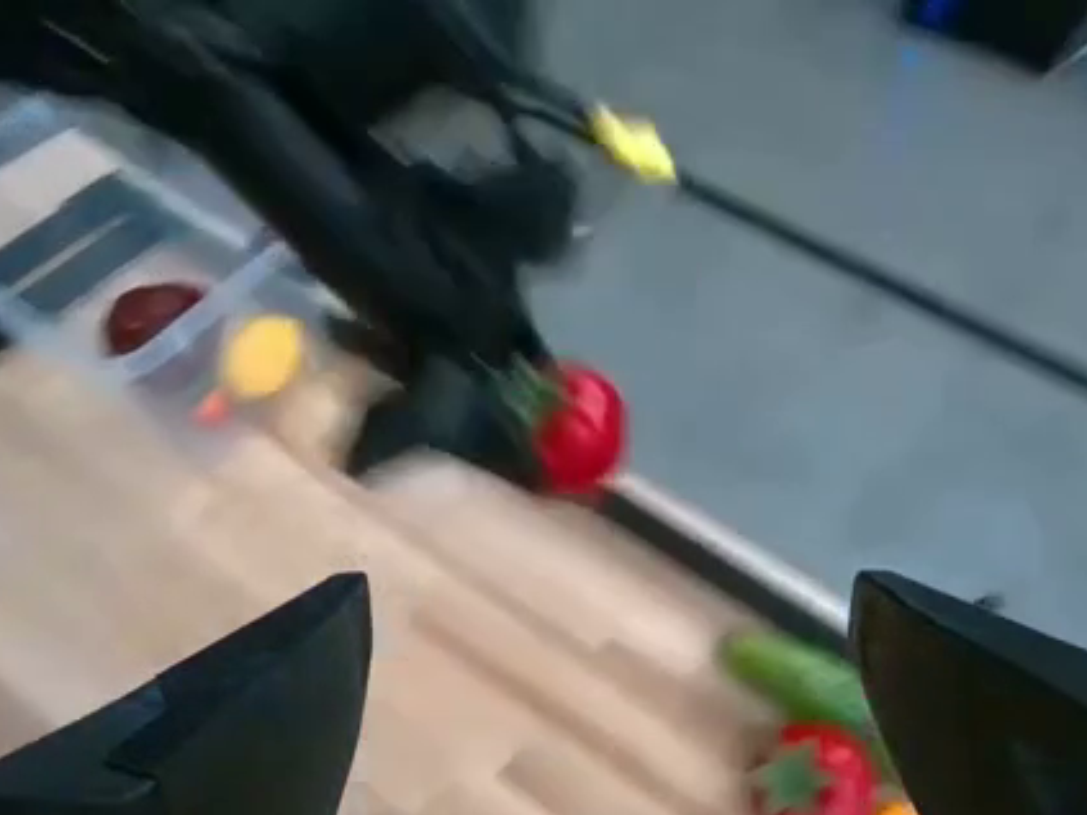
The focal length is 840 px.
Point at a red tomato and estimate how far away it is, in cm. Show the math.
Position in the image: (815, 780)
Edges: (751, 780), (873, 791)
Size in the image = sqrt((873 - 751)**2 + (791 - 780)**2) = 122 px
Physical size ~ 6.4 cm
Depth = focal length * physical size / size in the image = 840 * 6.4 / 122 = 44.1 cm
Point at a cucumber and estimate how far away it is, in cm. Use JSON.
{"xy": [803, 680], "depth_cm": 50.3}
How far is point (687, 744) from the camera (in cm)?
51.5
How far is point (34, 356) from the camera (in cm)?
65.6
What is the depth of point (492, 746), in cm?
51.1
